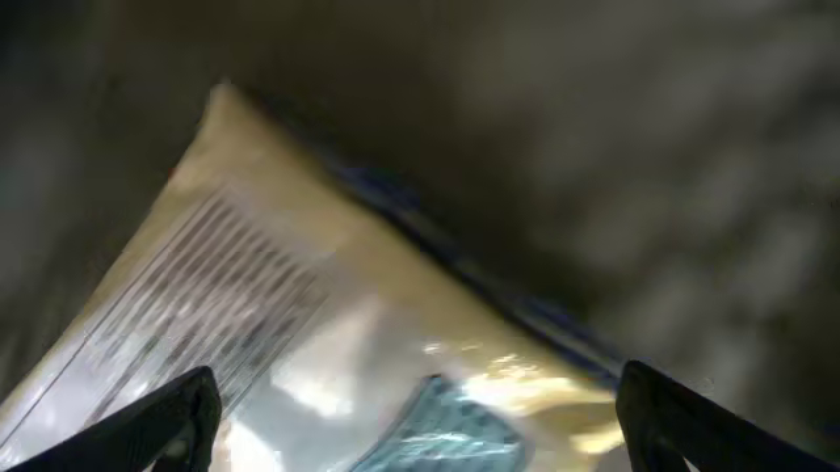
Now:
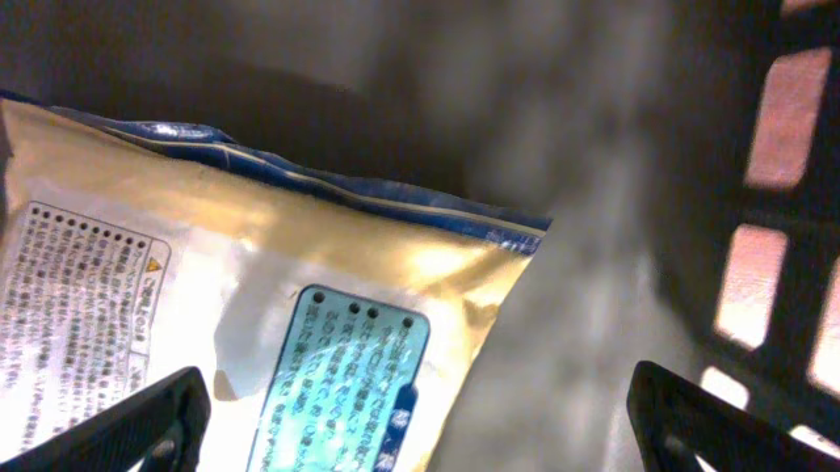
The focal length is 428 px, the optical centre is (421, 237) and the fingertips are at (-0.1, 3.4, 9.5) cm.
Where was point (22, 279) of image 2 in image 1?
[171, 266]
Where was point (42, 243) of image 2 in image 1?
[207, 237]
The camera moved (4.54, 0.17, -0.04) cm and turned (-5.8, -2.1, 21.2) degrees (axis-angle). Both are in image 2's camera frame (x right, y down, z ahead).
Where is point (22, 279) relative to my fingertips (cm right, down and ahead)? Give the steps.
Match in image 1: (171, 266)
Lens distortion: small
With the camera's turn undone = (171, 266) rotated by (5.8, 2.1, -21.2) degrees = (213, 306)
Disparity in x = 213 - 22 = 191 px
Pixels from centre = 213 - 421 = -208 px
Depth = (focal length * move right - pixels from centre * move ahead) / disparity = (428 * 4.54 - (-208) * (-0.04)) / 191 = (1943.12 - 8.32) / 191 = 1934.8 / 191 = 10.1 cm
Right of the camera = (x - centre x) * depth / focal length = (22 - 421) * 10.1 / 428 = -9.4 cm
Down from the camera = (y - centre y) * depth / focal length = (279 - 237) * 10.1 / 428 = 1.0 cm
Offset = (right, down, depth) - fingertips = (-9.4, 1.0, 10.1) - (-0.1, 3.4, 9.5) = (-9.3, -2.4, 0.6) cm
Between the fingers? no
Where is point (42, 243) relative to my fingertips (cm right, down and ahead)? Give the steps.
Match in image 1: (207, 237)
Lens distortion: small
With the camera's turn undone = (207, 237) rotated by (5.8, 2.1, -21.2) degrees = (233, 268)
Disparity in x = 233 - 42 = 191 px
Pixels from centre = 233 - 421 = -188 px
Depth = (focal length * move right - pixels from centre * move ahead) / disparity = (428 * 4.54 - (-188) * (-0.04)) / 191 = (1943.12 - 7.52) / 191 = 1935.6 / 191 = 10.1 cm
Right of the camera ~ -9.1 cm
Down from the camera ~ 0.1 cm
Offset = (right, down, depth) - fingertips = (-9.1, 0.1, 10.1) - (-0.1, 3.4, 9.5) = (-9.0, -3.3, 0.6) cm
Between the fingers? no
